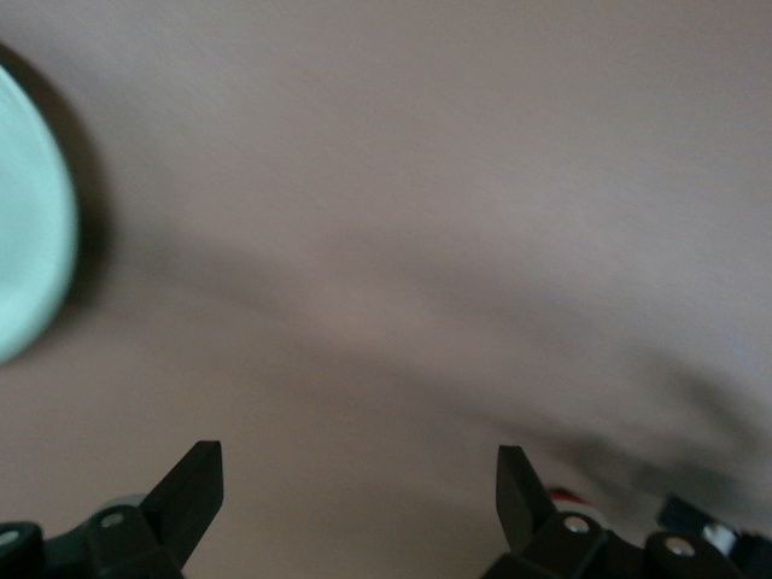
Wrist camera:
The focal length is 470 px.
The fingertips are 5.5 inches off the table.
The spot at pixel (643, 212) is 0.0 inches above the table.
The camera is 11.1 inches above the table.
